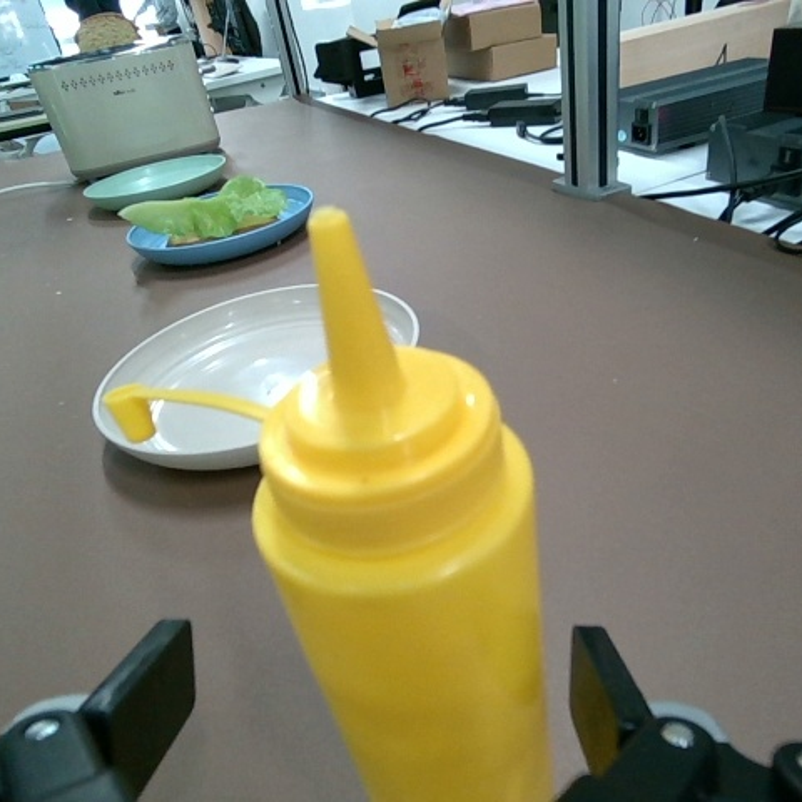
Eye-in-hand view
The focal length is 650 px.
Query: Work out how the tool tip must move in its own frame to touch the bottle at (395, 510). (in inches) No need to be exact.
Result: 0 inches right / 2 inches up / 3 inches back
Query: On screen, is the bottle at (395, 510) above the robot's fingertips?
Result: yes
